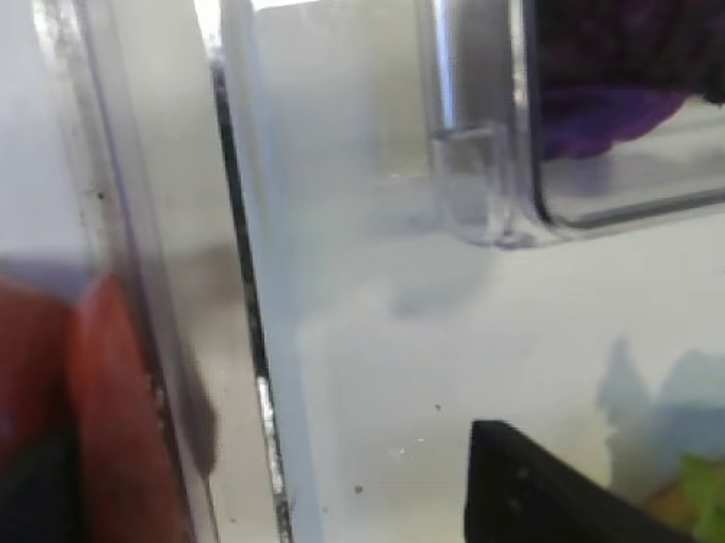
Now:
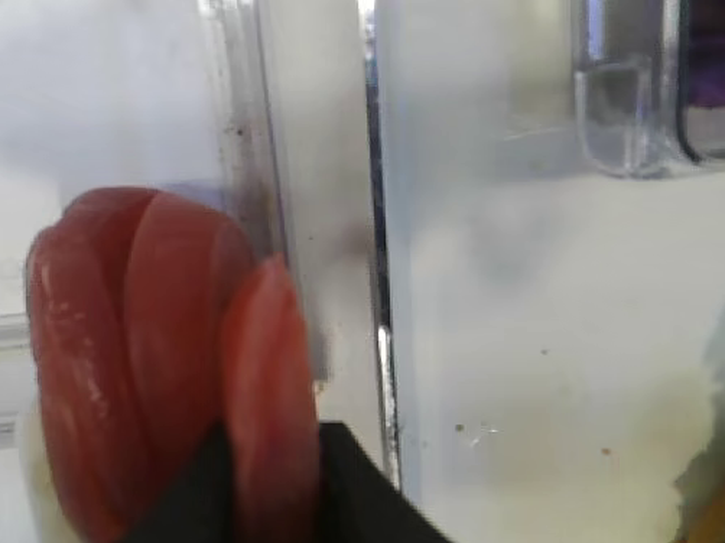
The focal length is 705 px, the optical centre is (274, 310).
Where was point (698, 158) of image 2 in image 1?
[560, 225]
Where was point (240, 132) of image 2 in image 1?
[101, 195]
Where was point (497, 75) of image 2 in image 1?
[368, 128]
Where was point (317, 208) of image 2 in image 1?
[191, 271]
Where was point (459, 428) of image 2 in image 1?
[359, 489]
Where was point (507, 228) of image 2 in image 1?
[390, 283]
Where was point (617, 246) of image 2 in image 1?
[501, 295]
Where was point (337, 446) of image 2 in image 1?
on the gripper
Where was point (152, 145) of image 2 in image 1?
[4, 212]
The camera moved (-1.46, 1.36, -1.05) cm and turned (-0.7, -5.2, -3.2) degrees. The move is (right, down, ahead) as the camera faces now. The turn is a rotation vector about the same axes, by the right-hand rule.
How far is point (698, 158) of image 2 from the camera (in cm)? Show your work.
Match in image 1: (560, 225)
Lens distortion: small
Corrected for the turn = (560, 225) rotated by (0.7, 5.2, 3.2) degrees = (643, 231)
Disparity in y = 231 - 158 = 73 px
Pixels from centre = 231 - 310 = -79 px
Depth = (focal length * move down - pixels from centre * move ahead) / disparity = (705 * 1.36 - (-79) * (-1.05)) / 73 = (958.8 - 82.95) / 73 = 875.85 / 73 = 12.0 cm
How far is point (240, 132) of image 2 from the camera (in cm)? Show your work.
Match in image 1: (101, 195)
Lens distortion: small
Corrected for the turn = (101, 195) rotated by (0.7, 5.2, 3.2) degrees = (174, 181)
Disparity in x = 174 - 240 = -66 px
Pixels from centre = 174 - 274 = -100 px
Depth = (focal length * move right - pixels from centre * move ahead) / disparity = (705 * (-1.46) - (-100) * (-1.05)) / (-66) = (-1029.3 - 105) / (-66) = -1134.3 / (-66) = 17.2 cm
